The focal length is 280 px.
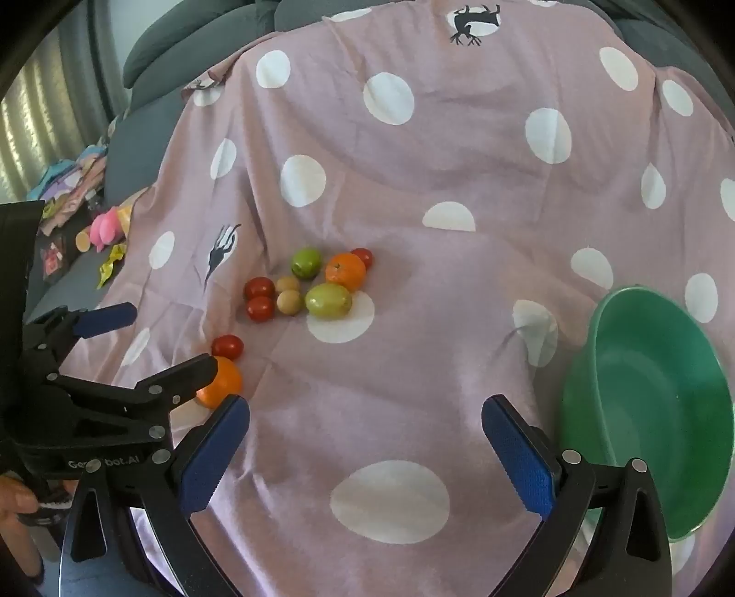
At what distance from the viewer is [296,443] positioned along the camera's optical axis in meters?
0.189

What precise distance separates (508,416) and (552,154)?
32.9 cm

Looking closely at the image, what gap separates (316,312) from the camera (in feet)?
0.875

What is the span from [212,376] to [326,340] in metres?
0.132

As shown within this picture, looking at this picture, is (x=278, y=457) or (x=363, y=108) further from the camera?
(x=363, y=108)

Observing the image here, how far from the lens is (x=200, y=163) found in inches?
14.80

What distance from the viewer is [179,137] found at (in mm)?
360

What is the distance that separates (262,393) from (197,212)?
32.6 centimetres

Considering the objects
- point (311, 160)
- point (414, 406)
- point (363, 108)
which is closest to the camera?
point (414, 406)

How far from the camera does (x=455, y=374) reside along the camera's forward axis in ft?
0.706

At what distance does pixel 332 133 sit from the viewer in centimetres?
31.7

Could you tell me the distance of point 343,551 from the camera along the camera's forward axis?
0.123 meters

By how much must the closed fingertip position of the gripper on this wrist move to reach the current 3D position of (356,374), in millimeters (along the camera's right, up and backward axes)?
(-10, -14, -103)

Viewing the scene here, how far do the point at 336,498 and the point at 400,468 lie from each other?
0.045 meters

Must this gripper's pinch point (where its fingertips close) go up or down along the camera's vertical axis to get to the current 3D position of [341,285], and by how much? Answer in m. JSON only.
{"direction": "up", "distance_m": 0.064}

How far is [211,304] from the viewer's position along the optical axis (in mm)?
258

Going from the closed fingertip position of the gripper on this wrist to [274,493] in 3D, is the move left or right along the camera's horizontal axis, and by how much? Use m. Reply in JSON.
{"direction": "left", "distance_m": 0.061}

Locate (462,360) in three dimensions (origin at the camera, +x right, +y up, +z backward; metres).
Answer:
(0.078, -0.038, -0.221)

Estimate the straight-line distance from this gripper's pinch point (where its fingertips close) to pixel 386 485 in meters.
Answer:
0.073

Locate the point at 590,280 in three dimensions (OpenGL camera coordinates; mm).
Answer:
(275, 41, -268)

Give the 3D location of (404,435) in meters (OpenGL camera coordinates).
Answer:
(0.026, -0.085, -0.184)

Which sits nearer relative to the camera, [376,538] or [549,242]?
[376,538]

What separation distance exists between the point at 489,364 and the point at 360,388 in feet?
0.337

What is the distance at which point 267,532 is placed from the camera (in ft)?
0.424

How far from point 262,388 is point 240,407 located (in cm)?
14.3

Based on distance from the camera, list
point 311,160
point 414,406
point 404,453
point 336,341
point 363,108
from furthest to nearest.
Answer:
point 311,160, point 363,108, point 336,341, point 414,406, point 404,453

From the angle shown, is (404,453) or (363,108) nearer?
(404,453)
